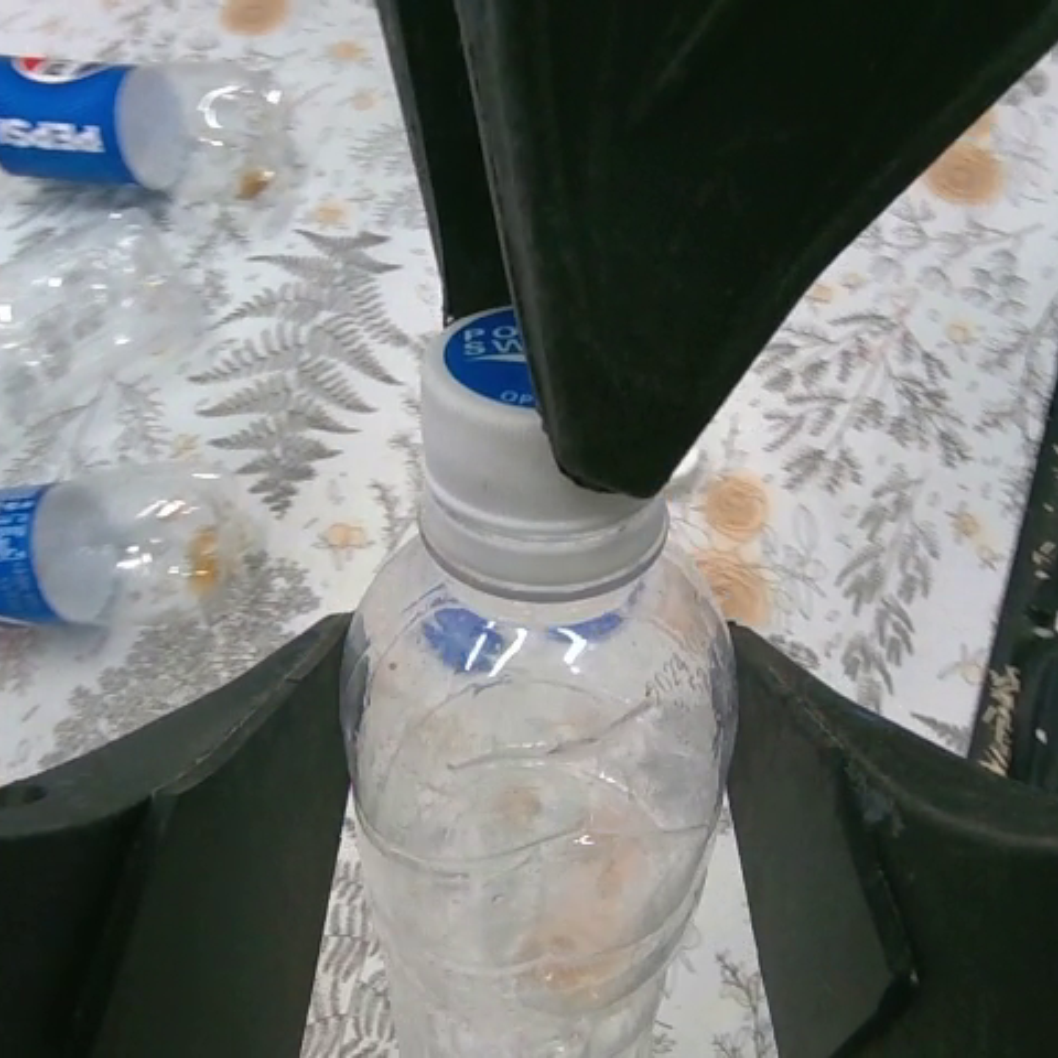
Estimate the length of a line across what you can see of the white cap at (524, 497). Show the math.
True size ≈ 3.3 cm
Edges: (424, 371), (598, 590)
Apparent size = √((598 - 424)² + (590 - 371)²) = 280 px
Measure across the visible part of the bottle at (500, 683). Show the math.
True size ≈ 5.8 cm
Edges: (342, 683), (735, 683)
Apparent size = 735 - 342 = 393 px
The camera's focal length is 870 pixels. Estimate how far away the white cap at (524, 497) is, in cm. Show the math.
Depth = focal length · true size / apparent size = 870 · 3.3 / 280 = 10.3 cm
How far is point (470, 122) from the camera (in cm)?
9.3
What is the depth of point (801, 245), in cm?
7.6
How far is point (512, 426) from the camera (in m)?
0.090
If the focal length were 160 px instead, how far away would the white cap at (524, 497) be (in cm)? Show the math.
Depth = focal length · true size / apparent size = 160 · 3.3 / 280 = 1.9 cm
